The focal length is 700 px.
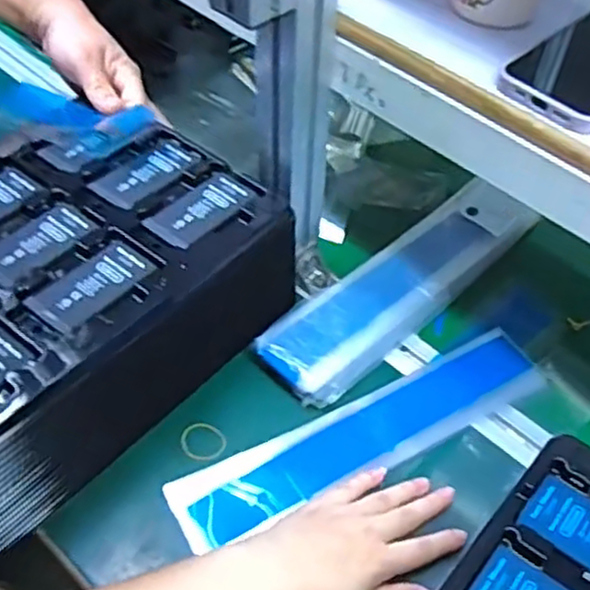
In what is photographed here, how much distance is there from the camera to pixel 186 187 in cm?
57.3

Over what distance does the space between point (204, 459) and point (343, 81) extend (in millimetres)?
300

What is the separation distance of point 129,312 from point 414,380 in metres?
0.24

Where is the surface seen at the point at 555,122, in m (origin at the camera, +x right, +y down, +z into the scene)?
(0.156, -0.099, 0.429)

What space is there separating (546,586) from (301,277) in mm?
351

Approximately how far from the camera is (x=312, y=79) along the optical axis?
1.731ft

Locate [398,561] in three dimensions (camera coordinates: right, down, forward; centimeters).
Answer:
(7.1, 18.4, 45.1)

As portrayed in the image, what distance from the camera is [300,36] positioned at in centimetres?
49.5

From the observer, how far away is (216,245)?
0.54 m

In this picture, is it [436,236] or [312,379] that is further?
[436,236]

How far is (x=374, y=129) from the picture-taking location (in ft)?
2.54

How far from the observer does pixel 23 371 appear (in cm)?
44.8

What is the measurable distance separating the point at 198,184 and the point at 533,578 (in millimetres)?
382

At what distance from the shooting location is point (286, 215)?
22.23 inches

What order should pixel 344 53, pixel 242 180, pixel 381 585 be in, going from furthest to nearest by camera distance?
pixel 242 180 → pixel 344 53 → pixel 381 585

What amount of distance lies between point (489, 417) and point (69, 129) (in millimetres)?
421

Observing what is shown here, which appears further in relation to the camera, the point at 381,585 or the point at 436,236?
the point at 436,236

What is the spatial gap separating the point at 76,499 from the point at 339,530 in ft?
0.66

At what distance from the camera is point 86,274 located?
0.51 m

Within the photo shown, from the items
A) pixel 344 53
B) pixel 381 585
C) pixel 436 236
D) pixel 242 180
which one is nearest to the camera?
pixel 381 585

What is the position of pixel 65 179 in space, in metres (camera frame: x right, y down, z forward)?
(-0.180, -0.086, 0.579)

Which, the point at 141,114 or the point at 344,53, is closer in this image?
the point at 344,53

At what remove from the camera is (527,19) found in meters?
0.51
